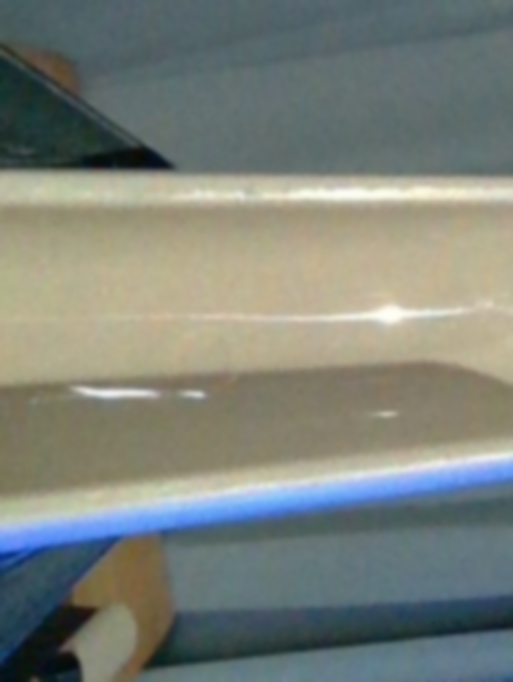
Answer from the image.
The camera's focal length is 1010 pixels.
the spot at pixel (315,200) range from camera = 8.5 cm
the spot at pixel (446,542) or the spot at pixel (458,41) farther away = The spot at pixel (446,542)
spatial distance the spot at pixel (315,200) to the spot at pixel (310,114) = 70.2 cm
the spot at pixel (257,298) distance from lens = 9.7 cm
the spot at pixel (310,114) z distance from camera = 76.7 cm
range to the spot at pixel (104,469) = 7.8 cm
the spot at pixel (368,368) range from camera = 10.3 cm
